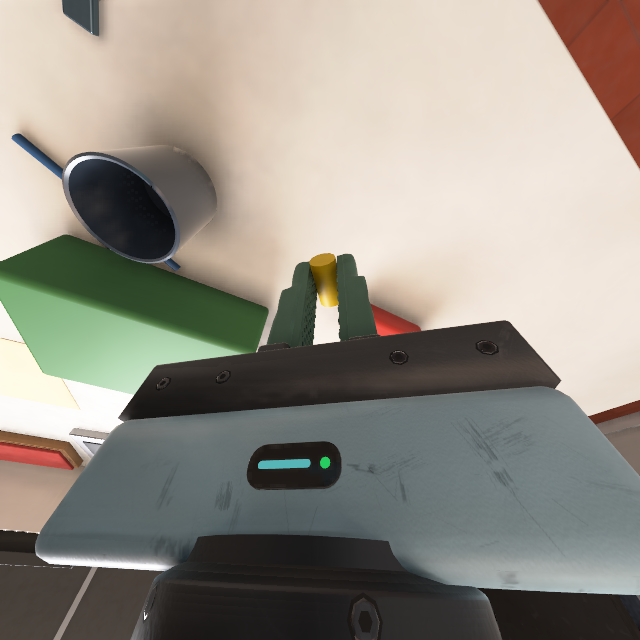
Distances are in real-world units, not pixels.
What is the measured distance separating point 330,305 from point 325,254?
3.2cm

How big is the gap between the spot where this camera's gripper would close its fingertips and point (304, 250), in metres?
0.168

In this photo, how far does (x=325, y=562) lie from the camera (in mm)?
31

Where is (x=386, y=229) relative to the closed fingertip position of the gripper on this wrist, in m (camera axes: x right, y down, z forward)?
(0.078, -0.080, 0.133)

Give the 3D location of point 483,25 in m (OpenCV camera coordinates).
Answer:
(0.127, -0.229, 0.178)

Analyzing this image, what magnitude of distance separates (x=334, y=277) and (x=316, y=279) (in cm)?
1.1

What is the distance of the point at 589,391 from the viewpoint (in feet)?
1.612

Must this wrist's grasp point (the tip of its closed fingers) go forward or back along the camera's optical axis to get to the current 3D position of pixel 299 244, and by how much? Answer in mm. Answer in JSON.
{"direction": "forward", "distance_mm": 149}

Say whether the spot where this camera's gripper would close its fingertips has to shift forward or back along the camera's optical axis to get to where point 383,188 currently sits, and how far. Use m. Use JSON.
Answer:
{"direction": "forward", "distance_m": 0.104}

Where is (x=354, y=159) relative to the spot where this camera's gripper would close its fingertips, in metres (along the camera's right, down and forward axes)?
(0.031, -0.135, 0.087)

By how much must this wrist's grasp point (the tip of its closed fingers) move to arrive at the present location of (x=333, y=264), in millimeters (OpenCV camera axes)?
(3, 0, -18)

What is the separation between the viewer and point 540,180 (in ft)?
0.797

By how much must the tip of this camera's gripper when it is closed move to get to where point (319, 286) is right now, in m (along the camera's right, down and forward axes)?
(-0.005, 0.011, -0.010)

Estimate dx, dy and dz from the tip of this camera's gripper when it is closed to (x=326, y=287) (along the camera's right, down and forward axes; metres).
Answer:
(0.000, 0.012, -0.011)

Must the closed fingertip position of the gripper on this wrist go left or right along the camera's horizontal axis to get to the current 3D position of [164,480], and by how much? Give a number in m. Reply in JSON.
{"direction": "left", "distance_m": 0.037}

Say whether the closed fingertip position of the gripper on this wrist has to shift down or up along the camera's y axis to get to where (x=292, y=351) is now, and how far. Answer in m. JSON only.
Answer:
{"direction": "down", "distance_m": 0.041}

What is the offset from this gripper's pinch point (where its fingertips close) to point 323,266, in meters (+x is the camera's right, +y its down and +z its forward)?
(-0.002, 0.001, -0.020)

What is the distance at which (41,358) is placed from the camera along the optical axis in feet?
1.034

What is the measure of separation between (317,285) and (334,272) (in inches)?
0.54

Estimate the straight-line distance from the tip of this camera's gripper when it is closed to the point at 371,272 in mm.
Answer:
189
